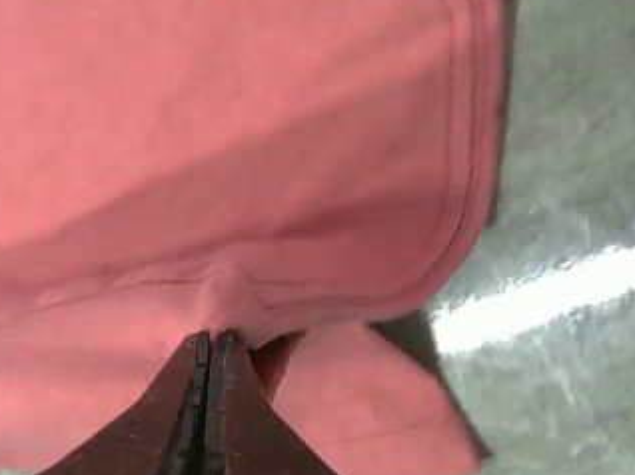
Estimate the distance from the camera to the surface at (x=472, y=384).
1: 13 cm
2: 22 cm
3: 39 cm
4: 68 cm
2
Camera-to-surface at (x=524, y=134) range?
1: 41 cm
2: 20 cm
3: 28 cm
2
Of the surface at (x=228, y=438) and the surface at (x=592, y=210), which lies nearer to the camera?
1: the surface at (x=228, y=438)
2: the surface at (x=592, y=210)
1
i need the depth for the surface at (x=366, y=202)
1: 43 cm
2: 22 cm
2
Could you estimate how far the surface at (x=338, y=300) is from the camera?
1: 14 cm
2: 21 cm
2
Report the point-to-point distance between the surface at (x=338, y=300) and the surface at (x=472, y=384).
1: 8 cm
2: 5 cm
2
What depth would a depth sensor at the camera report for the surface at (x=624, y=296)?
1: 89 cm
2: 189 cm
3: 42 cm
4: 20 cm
4
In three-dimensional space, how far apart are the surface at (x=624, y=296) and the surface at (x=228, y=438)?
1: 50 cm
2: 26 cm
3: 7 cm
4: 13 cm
4
